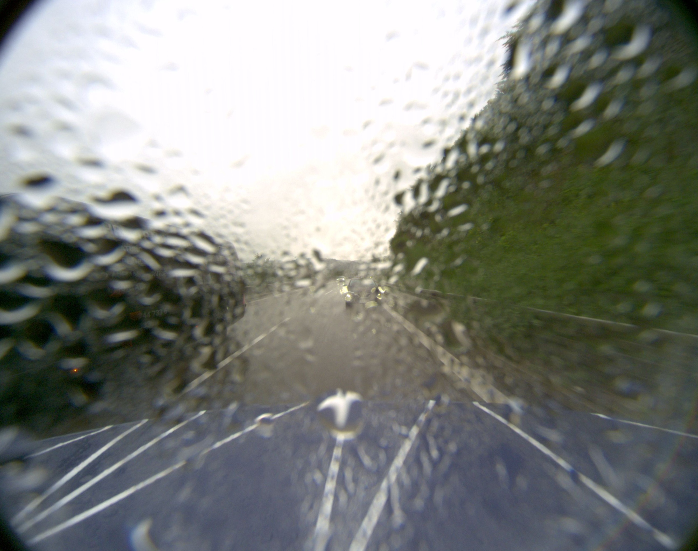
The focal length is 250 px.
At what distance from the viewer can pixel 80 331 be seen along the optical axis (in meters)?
2.72

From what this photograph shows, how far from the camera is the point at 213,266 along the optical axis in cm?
572

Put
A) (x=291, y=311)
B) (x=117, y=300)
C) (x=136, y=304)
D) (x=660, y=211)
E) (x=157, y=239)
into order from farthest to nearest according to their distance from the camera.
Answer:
(x=291, y=311) → (x=660, y=211) → (x=157, y=239) → (x=136, y=304) → (x=117, y=300)

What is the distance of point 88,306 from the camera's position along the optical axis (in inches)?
111

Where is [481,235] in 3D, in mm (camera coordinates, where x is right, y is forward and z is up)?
(7707, 14468, 2550)

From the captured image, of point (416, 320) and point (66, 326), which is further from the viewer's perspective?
point (416, 320)

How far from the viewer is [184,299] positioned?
181 inches

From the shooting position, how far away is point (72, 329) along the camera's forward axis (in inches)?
104

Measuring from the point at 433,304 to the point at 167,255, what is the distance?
8.42 m

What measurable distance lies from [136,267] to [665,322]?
7495 mm

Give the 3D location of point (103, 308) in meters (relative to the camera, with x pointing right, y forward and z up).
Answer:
(-3.09, 3.07, -0.38)

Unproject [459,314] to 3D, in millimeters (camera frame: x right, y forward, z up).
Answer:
(2872, 6477, -960)

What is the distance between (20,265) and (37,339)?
3.60 ft

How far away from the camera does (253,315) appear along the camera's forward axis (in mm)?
10553

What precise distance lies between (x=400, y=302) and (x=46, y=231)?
42.4 ft

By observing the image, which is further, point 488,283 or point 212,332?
point 488,283

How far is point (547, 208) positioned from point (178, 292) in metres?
13.8

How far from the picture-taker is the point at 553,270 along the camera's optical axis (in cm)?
458

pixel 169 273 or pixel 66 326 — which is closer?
pixel 66 326

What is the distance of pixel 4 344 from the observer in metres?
2.14

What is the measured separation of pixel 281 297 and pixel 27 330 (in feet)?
57.1

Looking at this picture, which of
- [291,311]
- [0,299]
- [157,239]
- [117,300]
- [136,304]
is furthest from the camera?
[291,311]

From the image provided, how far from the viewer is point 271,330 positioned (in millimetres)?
7702
